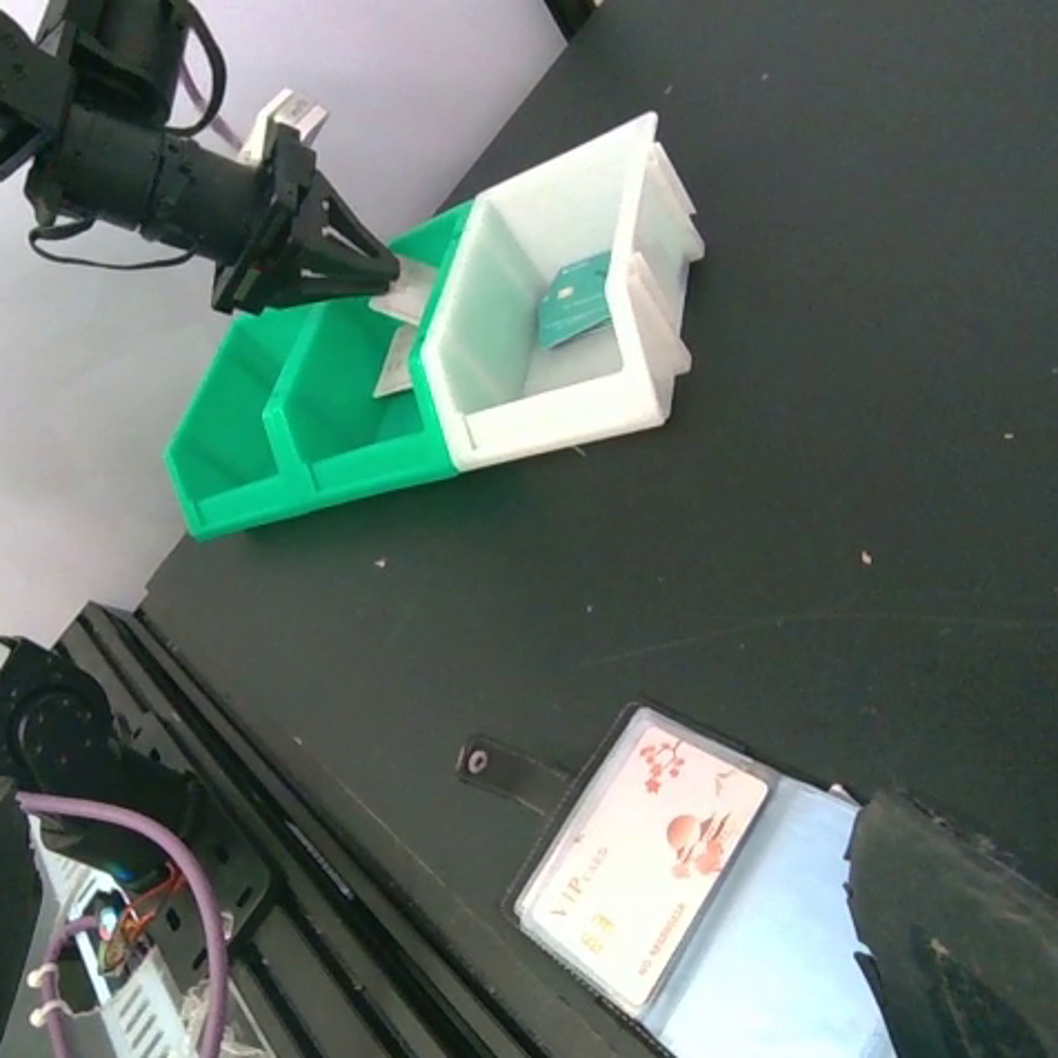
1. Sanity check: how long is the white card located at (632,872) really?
8.9cm
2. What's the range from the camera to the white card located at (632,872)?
31.0cm
